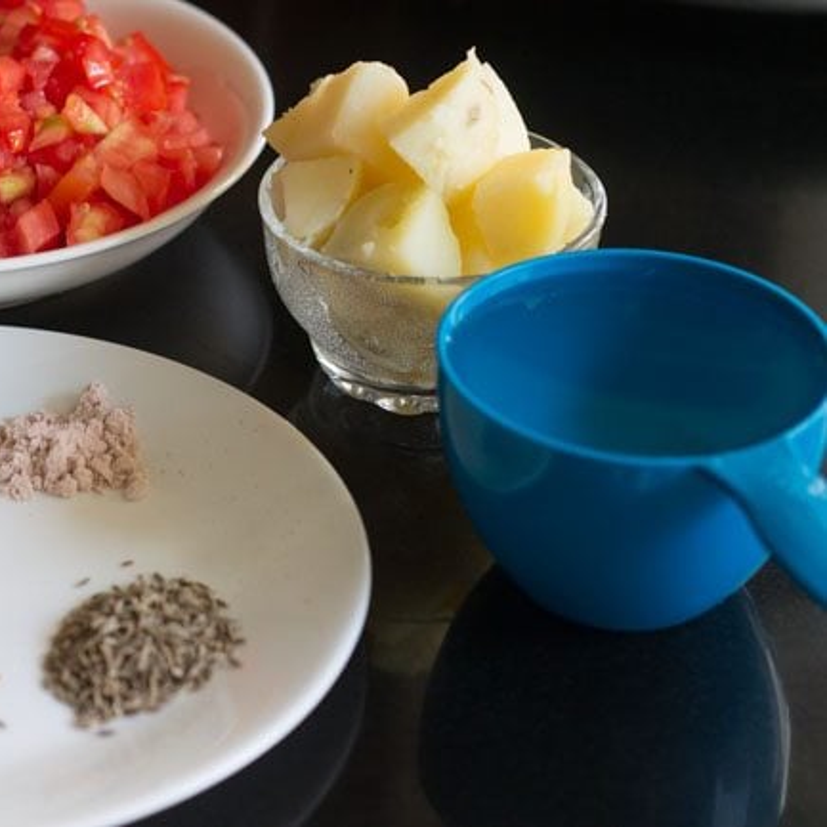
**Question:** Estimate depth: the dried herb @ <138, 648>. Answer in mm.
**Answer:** 581

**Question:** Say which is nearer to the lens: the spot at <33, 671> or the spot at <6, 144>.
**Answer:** spot at <33, 671>

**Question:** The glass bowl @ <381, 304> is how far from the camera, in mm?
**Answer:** 641

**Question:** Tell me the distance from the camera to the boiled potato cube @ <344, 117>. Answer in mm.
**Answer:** 634

